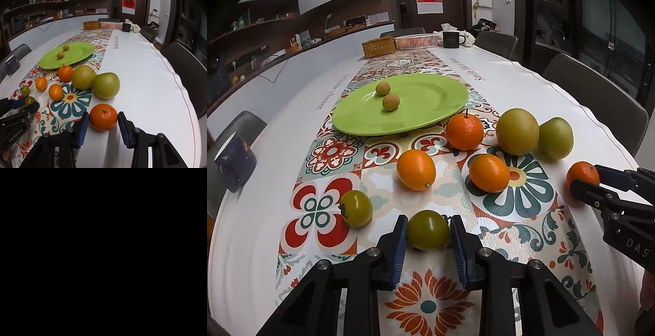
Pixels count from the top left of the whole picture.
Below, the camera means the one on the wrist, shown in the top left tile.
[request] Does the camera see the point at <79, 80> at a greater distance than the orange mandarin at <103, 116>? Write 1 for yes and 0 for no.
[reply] 1
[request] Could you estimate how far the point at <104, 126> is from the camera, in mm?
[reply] ~103 mm
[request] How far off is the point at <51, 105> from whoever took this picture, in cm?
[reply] ~14.9 cm
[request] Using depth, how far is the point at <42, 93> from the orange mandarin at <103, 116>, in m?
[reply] ~0.166 m
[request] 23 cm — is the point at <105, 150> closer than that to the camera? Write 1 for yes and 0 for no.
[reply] 1
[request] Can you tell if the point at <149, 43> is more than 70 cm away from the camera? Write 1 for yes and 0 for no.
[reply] 0
